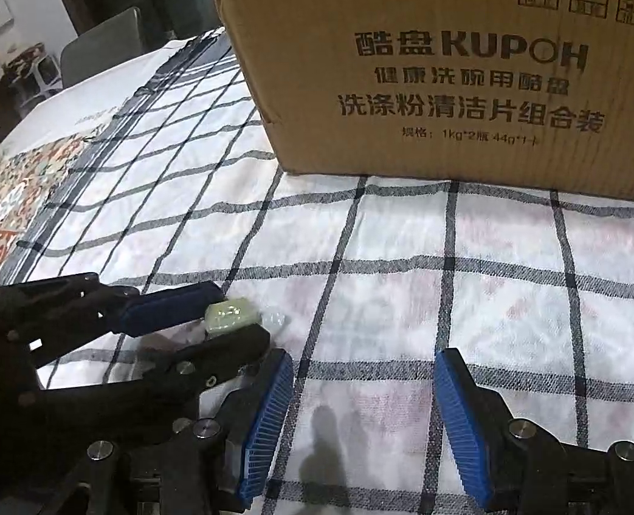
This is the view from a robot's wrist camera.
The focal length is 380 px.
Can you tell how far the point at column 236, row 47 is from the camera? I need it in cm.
16.8 centimeters.
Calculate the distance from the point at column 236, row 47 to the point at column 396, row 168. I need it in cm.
11.3 centimeters.
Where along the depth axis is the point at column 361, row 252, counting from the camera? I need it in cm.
19.1 centimeters.
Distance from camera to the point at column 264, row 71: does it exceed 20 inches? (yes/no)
No.
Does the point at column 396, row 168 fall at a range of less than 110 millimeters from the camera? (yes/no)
No.
